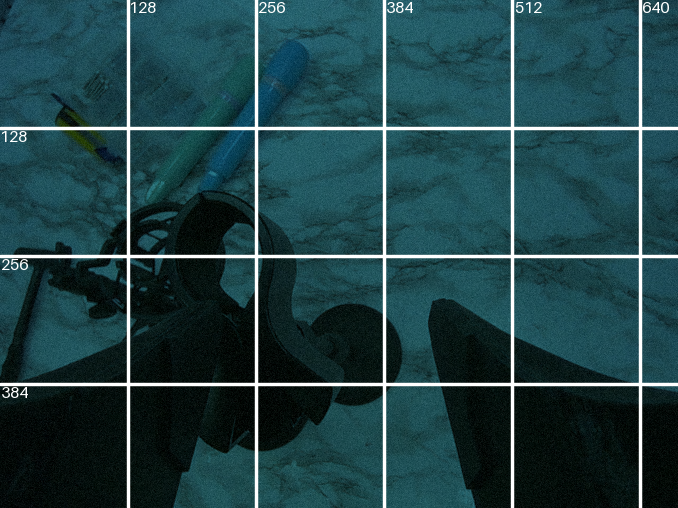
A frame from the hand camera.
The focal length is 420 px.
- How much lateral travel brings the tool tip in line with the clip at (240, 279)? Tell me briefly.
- Maybe 0.115 meters to the left.
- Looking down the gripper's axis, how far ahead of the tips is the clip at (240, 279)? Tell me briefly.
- Approx. 0.226 meters.
